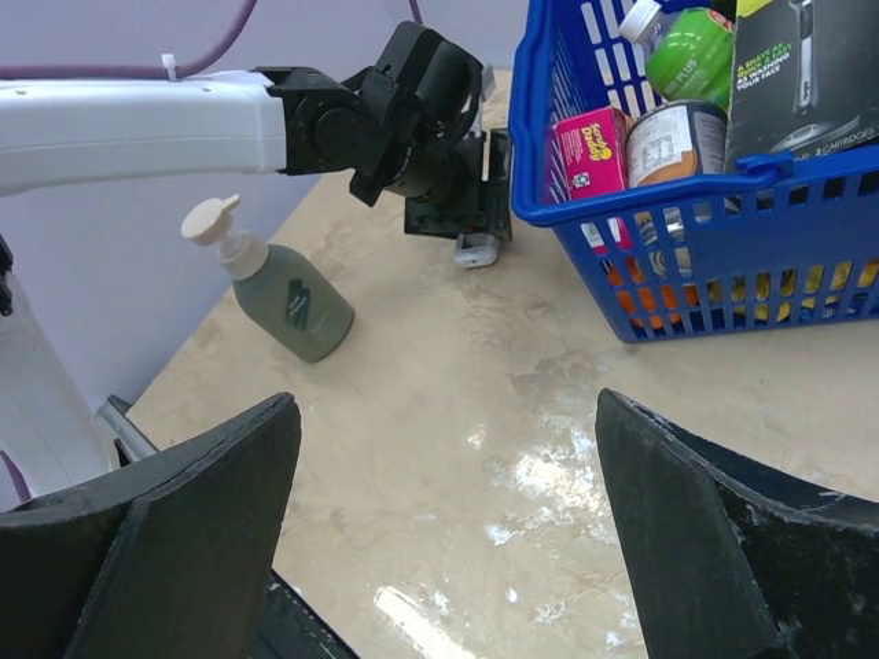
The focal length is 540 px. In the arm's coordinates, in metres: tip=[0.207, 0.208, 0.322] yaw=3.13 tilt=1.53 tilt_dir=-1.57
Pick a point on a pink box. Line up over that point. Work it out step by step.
Pink box: pixel (594, 148)
Spot straight below the gripper: (628, 608)
Error right in the picture ≈ 0.057 m, ignoring height (the point only appears left of the landing spot because of the viewpoint)
Error up in the picture ≈ 0.266 m
Picture right, in the arm's axes = (cos(yaw), sin(yaw)) = (cos(3.13), sin(3.13)) = (-1.000, 0.012)
Picture up, in the arm's axes = (-sin(yaw), cos(yaw)) = (-0.012, -1.000)
Move = error right × picture right + error up × picture up = 0.057 × (-1.000, 0.012) + 0.266 × (-0.012, -1.000) = (-0.060, -0.265) m
Goal = tip + move = (0.207, 0.208) + (-0.060, -0.265) = (0.147, -0.057) m
Distance to move = √((-0.060)² + (-0.265)²) = 0.272 m
Already lined up (within 0.02 m)? 0.272 ≥ 0.02, so no
